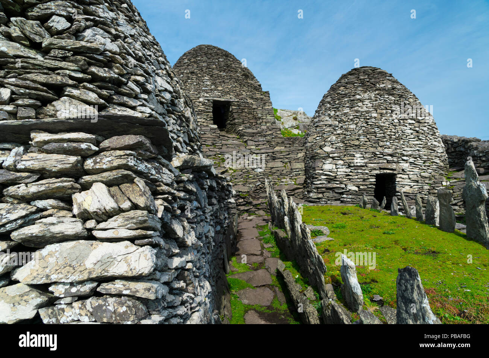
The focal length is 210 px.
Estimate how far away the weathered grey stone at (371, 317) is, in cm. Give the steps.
Opposite edges: (360, 322), (382, 322)
Physical span ≈ 33.1 cm
Span in pixels = 382 - 360 = 22 px
Distance = focal length * physical span / span in pixels = 210 * 33.1 / 22 = 316.0 cm
